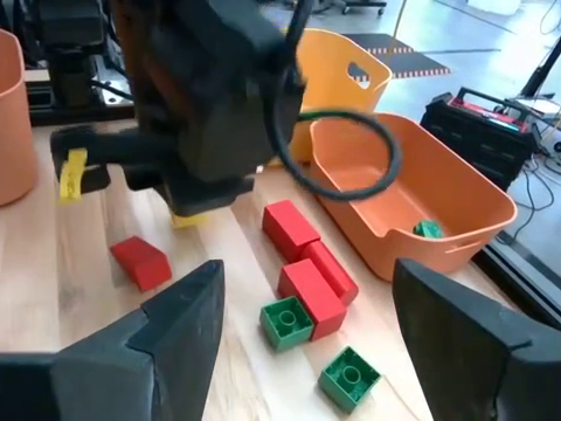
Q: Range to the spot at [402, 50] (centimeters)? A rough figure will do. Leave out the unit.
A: 364
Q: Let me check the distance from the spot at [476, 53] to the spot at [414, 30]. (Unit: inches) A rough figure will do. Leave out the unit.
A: 27
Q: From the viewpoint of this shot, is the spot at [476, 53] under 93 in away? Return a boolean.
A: false
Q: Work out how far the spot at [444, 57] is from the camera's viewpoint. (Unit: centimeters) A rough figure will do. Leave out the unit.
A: 360
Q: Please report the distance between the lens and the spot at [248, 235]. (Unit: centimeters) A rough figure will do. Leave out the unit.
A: 40
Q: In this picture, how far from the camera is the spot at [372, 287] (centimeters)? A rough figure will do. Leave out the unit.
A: 37
